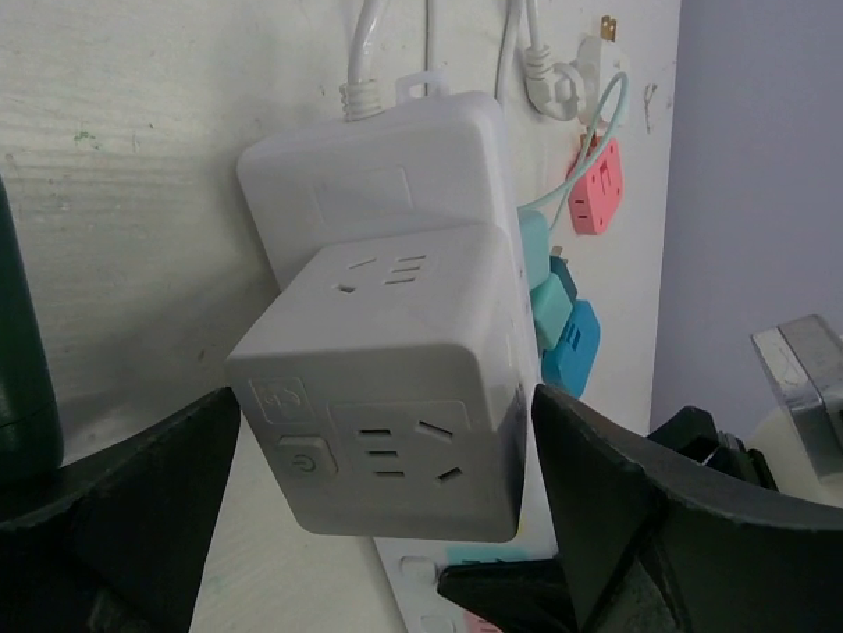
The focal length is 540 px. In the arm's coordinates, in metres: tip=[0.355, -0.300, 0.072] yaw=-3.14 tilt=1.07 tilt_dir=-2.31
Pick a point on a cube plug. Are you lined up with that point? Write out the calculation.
Cube plug: pixel (380, 341)
Where the gripper would land if it went straight down: (386, 393)
Gap right in the image ≈ -0.031 m
Gap up in the image ≈ 0.023 m
Image right, in the arm's axes = (cos(yaw), sin(yaw)) = (cos(-3.14), sin(-3.14)) = (-1.000, -0.002)
Image up, in the arm's axes = (-sin(yaw), cos(yaw)) = (0.002, -1.000)
Move = gap right × image right + gap up × image up = -0.031 × (-1.000, -0.002) + 0.023 × (0.002, -1.000) = (0.031, -0.023) m
Goal = tip + move = (0.355, -0.300) + (0.031, -0.023) = (0.386, -0.323) m
Distance to move = √(0.031² + (-0.023)²) = 0.039 m
Lined up (within 0.02 m)? 0.039 ≥ 0.02, so no
